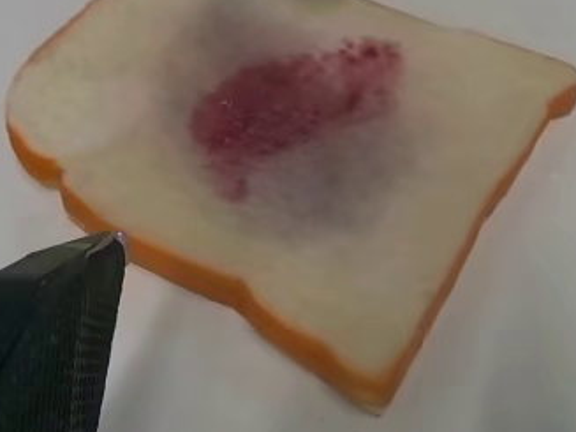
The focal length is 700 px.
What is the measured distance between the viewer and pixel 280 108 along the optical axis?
18.2cm

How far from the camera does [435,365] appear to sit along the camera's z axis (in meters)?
0.148

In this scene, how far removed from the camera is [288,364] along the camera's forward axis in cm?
15.1

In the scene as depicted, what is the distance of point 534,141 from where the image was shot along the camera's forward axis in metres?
0.174

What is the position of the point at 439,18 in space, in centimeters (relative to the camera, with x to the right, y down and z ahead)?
(4.7, -6.1, 21.3)

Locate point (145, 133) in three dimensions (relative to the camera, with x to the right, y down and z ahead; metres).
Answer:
(-0.037, -0.021, 0.181)

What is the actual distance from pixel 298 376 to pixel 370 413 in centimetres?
1.7

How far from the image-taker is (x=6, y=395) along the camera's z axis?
6.5cm

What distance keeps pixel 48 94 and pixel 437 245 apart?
11.3 centimetres

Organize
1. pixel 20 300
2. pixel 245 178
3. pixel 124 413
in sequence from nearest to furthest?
pixel 20 300
pixel 124 413
pixel 245 178

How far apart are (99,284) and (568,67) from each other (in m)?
0.144

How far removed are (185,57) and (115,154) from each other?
0.038 m

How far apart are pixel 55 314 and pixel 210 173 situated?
0.317 feet

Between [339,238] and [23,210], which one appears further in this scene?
[23,210]

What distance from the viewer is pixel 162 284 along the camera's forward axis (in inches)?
6.49

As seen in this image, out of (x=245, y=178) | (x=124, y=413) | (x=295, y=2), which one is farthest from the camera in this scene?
(x=295, y=2)

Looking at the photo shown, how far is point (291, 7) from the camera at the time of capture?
0.207 metres

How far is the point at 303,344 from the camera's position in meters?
0.146

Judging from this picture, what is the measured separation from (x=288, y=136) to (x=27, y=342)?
0.115 m

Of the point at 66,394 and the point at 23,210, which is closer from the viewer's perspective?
the point at 66,394

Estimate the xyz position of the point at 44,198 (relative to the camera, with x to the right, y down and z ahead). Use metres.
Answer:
(-0.063, -0.005, 0.183)

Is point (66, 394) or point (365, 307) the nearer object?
point (66, 394)

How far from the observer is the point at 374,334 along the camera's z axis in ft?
0.477
